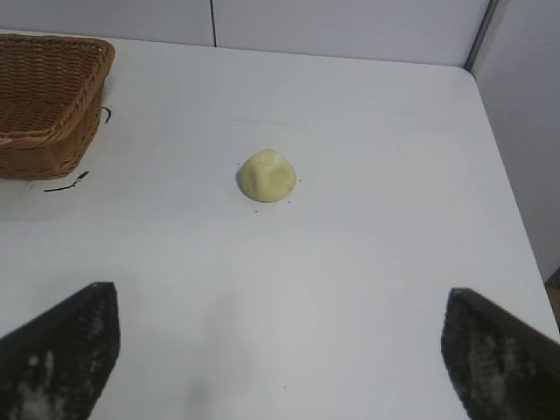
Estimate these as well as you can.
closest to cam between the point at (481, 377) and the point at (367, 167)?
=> the point at (481, 377)
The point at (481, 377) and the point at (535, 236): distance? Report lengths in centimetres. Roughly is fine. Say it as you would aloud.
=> ninety-one centimetres
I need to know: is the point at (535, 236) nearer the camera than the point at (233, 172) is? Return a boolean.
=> false
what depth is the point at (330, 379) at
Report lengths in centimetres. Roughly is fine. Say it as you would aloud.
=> thirty-five centimetres
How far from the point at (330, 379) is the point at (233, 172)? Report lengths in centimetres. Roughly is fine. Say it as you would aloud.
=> twenty-five centimetres
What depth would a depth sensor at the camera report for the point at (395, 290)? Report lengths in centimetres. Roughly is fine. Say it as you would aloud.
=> forty-one centimetres
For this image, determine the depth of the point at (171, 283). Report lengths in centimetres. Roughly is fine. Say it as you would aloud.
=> forty-one centimetres
